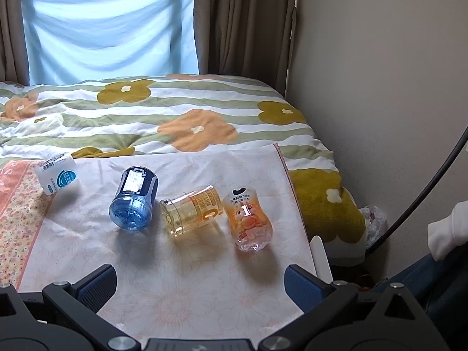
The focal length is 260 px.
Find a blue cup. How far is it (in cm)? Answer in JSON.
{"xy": [134, 203], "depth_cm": 36.7}
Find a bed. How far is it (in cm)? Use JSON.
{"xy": [131, 122], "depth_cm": 94.8}
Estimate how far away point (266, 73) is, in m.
1.38
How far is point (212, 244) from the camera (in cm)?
38.9
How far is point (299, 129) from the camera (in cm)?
89.9
